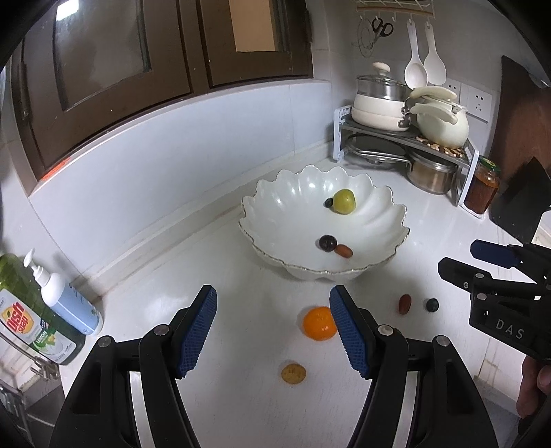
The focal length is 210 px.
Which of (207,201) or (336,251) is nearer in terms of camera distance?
(336,251)

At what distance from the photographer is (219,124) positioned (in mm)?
363

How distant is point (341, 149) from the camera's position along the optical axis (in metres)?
0.574

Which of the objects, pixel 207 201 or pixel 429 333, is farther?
pixel 207 201

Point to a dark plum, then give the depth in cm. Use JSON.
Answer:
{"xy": [328, 243], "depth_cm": 32.8}

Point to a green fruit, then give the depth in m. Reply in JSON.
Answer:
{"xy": [343, 201], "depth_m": 0.381}

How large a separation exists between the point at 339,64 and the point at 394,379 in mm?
735

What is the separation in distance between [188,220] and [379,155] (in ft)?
1.592

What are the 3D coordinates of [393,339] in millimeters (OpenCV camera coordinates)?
(46, 40, 64)

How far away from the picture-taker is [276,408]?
0.182 m

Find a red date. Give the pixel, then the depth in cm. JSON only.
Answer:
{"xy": [405, 303], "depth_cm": 24.5}

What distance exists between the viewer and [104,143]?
23.0 centimetres

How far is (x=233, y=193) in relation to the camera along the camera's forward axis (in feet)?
1.488

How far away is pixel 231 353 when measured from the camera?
23.8 centimetres

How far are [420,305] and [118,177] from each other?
0.522 meters

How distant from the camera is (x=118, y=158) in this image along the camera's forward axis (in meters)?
0.260

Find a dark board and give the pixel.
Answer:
[516, 138]

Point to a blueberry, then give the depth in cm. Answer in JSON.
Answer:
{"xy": [433, 305], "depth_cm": 23.2}

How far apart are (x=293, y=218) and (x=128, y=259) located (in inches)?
13.16

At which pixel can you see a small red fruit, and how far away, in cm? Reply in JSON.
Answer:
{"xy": [344, 251], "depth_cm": 32.2}

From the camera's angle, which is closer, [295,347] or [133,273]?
[295,347]

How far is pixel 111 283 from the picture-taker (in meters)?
0.322

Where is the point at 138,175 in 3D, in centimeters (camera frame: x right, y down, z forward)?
(-23.2, -10.0, 30.1)
